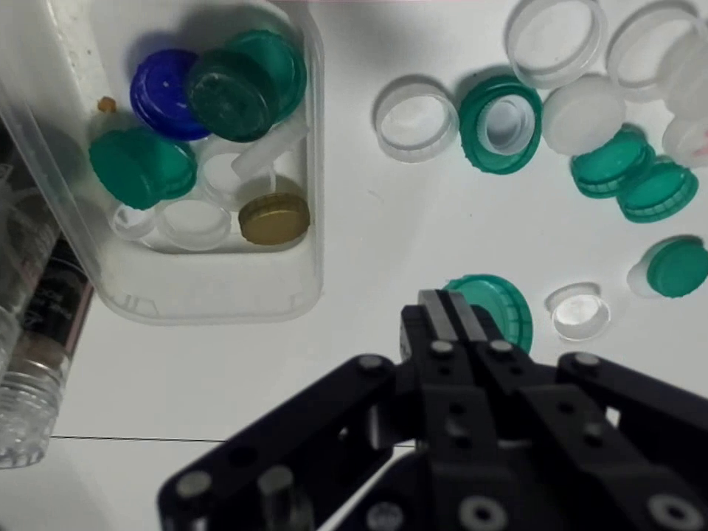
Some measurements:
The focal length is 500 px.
Q: A person faces the camera. To push the gold cap located at (274, 218) toward the green cap located at (681, 264), which way should they slide it, their right or left?
A: Left.
Q: If the green cap located at (681, 264) were dragged vertically to the bottom of the photo, would the bottom-right quarter contain it?
A: Yes.
